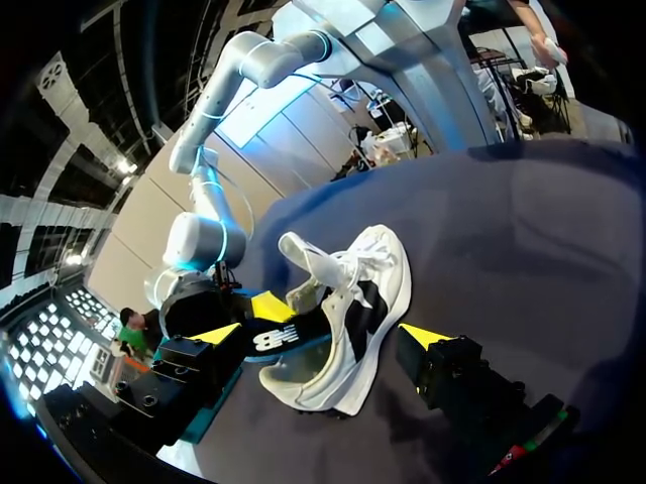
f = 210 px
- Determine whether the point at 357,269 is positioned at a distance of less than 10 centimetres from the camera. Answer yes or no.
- No
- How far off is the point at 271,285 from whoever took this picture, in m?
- 0.563 metres
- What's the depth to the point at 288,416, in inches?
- 10.0 inches
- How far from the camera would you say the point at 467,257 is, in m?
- 0.240 metres
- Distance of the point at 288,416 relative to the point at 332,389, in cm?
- 15.3 centimetres
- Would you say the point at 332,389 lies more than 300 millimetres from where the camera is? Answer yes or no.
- No
